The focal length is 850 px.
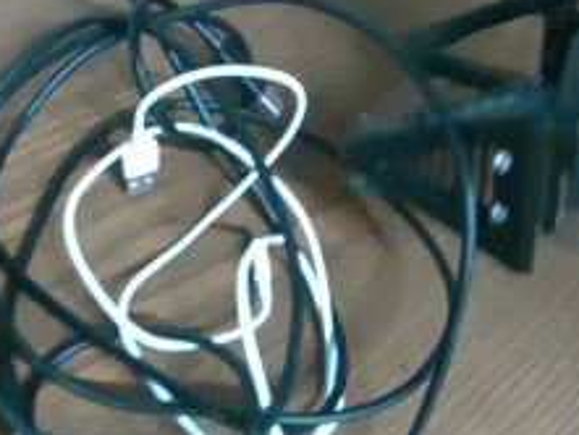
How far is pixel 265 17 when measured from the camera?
0.435 meters

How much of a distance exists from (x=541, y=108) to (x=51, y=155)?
0.185m

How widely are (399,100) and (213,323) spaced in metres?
0.172

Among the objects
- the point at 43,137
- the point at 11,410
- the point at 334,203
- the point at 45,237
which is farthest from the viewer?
the point at 334,203

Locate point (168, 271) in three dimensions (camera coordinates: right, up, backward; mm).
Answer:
(-49, -22, -339)

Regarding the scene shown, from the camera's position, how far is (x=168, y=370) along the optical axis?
31.9 cm

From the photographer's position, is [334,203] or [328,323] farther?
[334,203]

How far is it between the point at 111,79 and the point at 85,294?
0.106 meters

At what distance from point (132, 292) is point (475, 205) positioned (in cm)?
13.2

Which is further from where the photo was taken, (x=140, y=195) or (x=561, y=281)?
(x=561, y=281)

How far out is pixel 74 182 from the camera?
340mm

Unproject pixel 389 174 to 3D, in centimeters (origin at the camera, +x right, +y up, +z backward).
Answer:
(3.7, 1.6, -33.8)

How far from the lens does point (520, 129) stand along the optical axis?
298mm

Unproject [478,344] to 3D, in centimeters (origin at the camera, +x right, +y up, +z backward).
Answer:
(8.2, -5.7, -39.2)

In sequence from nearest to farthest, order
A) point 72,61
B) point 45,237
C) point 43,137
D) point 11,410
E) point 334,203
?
point 11,410, point 45,237, point 43,137, point 72,61, point 334,203

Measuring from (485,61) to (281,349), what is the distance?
8.75 inches

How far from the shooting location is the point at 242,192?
0.374 meters

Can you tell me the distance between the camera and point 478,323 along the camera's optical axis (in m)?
0.398

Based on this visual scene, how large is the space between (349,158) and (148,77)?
0.326 feet

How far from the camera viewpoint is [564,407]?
39.6cm

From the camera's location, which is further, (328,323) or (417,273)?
(417,273)

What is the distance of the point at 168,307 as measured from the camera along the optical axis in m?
0.331

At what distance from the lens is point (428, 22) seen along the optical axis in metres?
0.490
